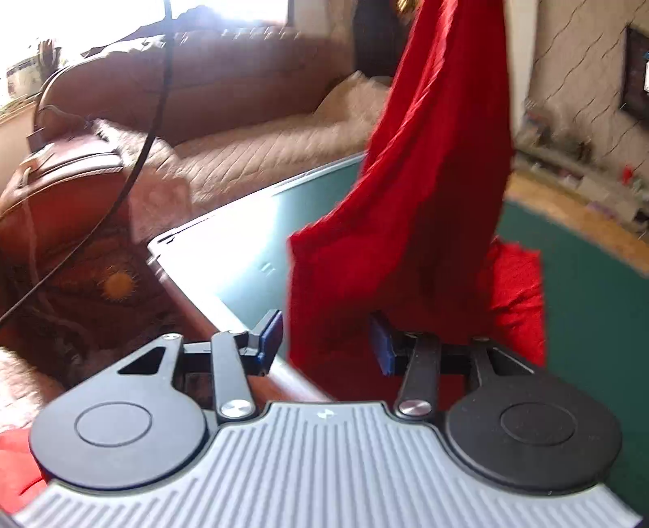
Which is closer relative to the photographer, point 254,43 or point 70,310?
point 70,310

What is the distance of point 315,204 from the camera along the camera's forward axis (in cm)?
52.5

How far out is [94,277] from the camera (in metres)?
0.629

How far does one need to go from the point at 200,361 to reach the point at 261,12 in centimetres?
248.2

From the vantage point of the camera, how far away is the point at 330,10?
2057 millimetres

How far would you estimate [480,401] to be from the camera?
0.055 m

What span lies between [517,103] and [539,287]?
1.985 meters

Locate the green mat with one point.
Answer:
(587,284)

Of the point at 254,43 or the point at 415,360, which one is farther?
the point at 254,43

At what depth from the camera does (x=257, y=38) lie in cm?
130.8

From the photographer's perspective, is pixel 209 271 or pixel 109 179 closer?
pixel 209 271

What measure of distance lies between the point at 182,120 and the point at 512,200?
127.3 centimetres

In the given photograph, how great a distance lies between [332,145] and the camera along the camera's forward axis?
3.675 feet

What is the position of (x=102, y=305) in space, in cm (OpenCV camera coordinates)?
(-63.3, 15.3, 67.0)

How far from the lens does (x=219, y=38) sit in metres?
1.179

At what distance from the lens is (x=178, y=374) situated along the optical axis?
0.069 m

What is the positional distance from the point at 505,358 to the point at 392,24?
3196 mm

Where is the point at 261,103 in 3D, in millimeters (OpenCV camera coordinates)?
(-335, -744, 1380)
